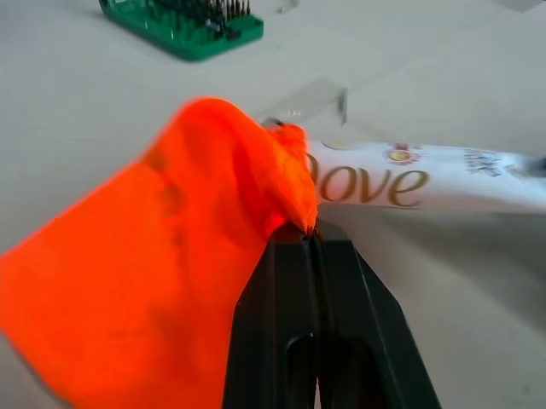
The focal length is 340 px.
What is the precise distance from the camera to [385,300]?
6.4cm

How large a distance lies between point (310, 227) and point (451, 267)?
12.2 centimetres

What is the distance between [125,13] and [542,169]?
358 mm

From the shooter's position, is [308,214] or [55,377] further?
[55,377]

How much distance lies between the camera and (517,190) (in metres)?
0.137

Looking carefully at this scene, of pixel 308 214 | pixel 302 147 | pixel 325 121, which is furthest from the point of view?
pixel 325 121

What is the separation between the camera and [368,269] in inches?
2.74

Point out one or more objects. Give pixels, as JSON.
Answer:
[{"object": "pouch", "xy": [153, 255]}]

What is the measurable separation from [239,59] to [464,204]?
23.5cm

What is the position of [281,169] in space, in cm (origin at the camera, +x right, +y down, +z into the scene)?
(0.2, -1.1, 9.9)

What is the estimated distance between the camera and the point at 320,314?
0.062 m

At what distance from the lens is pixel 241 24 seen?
1.068 ft

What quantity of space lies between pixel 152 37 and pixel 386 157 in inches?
10.37

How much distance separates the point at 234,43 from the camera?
310mm

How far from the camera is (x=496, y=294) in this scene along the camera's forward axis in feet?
0.534

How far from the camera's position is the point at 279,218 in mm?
93

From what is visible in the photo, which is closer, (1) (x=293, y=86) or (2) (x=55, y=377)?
(2) (x=55, y=377)

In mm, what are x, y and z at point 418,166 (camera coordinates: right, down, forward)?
(60, -16, 139)
